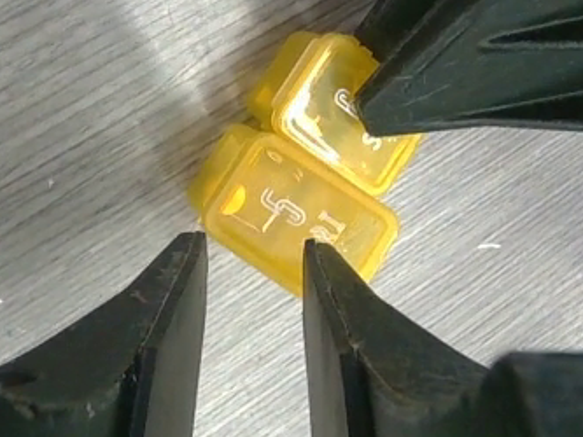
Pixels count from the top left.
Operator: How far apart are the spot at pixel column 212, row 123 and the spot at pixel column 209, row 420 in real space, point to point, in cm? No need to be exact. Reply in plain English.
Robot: The distance separating the spot at pixel column 212, row 123 and the spot at pixel column 209, row 420 is roughly 9cm.
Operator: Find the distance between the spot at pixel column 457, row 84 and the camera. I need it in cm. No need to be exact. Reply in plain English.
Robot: The range from the camera to the spot at pixel column 457, row 84 is 15cm.
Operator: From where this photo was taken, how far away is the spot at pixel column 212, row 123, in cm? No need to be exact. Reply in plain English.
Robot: Measured from the camera, the spot at pixel column 212, row 123 is 18cm away.
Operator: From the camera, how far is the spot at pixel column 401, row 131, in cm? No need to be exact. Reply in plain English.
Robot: The estimated depth of the spot at pixel column 401, row 131 from the camera is 17cm.
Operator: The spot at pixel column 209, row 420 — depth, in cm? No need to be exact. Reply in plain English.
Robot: The camera sees the spot at pixel column 209, row 420 at a depth of 21cm.
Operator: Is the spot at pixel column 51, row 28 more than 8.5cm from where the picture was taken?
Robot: yes
